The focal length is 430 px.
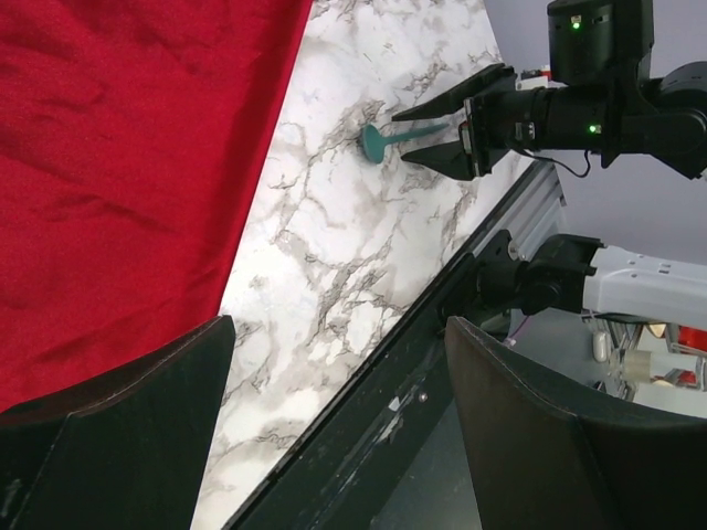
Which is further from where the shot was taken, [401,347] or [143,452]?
[401,347]

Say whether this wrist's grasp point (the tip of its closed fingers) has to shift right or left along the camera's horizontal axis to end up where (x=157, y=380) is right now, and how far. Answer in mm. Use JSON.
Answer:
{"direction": "left", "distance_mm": 36}

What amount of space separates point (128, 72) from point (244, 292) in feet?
0.59

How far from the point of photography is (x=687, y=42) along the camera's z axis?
1.787 ft

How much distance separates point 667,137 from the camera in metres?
0.33

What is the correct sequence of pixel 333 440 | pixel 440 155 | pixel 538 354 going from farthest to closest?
pixel 538 354
pixel 440 155
pixel 333 440

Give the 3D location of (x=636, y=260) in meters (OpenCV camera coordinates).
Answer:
(0.293, -0.011, 0.448)

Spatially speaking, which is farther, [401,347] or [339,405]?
[401,347]

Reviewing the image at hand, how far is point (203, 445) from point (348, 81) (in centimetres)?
40.5

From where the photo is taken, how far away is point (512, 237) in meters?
0.65

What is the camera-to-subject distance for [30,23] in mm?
263

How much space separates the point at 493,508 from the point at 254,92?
0.36 meters

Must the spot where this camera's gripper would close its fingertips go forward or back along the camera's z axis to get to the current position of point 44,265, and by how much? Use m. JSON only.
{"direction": "forward", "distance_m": 0.115}

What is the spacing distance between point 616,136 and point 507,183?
11.84 inches

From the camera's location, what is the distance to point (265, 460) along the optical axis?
36.5cm

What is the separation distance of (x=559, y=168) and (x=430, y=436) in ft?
1.69

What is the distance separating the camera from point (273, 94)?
1.220 ft

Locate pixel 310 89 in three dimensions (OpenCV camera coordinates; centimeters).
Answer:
(-4.3, -17.1, 40.9)

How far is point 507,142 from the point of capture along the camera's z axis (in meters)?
0.42

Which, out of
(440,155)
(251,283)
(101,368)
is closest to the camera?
(101,368)

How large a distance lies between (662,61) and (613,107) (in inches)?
13.11

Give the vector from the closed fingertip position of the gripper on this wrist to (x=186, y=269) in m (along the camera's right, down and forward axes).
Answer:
(-0.121, -0.019, 0.174)

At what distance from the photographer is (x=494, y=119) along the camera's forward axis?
417mm

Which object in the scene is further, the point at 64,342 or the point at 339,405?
the point at 339,405

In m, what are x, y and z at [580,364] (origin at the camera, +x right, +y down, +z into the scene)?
(0.418, 0.176, 0.800)

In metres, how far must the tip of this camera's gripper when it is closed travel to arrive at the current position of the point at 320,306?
0.26

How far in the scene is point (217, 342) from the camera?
13.0cm
